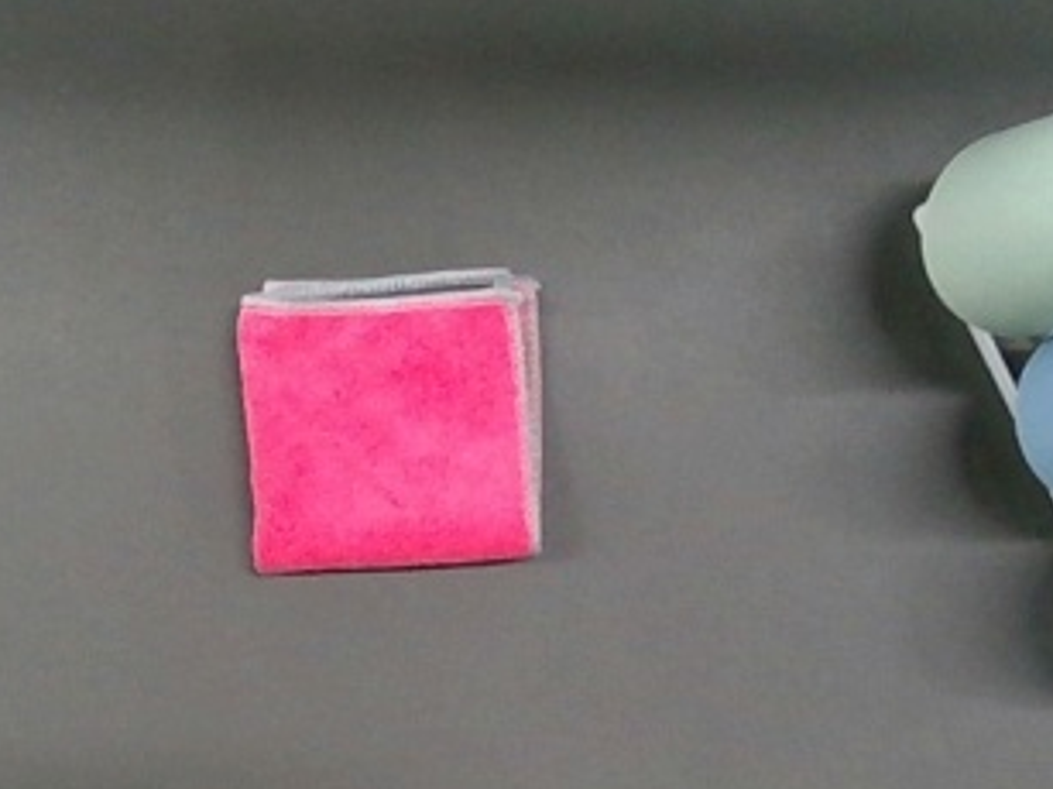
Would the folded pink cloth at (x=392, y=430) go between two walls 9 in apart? Yep
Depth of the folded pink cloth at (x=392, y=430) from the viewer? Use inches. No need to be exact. It's roughly 22 in from the lens.
